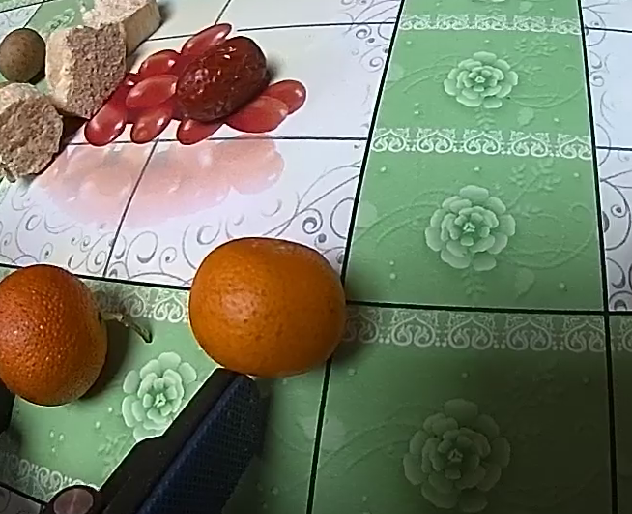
Question: Tell me if pixel column 567, row 159 is beyond 9 centimeters from the camera. Return a boolean.
Answer: True

Question: At what distance from the camera does pixel column 98, row 23 appear? Answer in a sentence.
Answer: From where the picture was taken, pixel column 98, row 23 is about 19.6 centimeters away.

Question: Let me know the depth of pixel column 67, row 364. Answer in a sentence.
Answer: The depth of pixel column 67, row 364 is 12.1 centimeters.

Question: By how much does the camera's distance to pixel column 270, row 16 exceed its distance to pixel column 284, row 183? Answer in a sentence.
Answer: The additional distance from the camera to pixel column 270, row 16, beyond pixel column 284, row 183, is 4.3 centimeters.

Question: Which object has the greater depth, pixel column 379, row 4 or pixel column 17, row 342? Answer in a sentence.
Answer: Seen from the camera, of pixel column 379, row 4 and pixel column 17, row 342 the further one is pixel column 379, row 4.

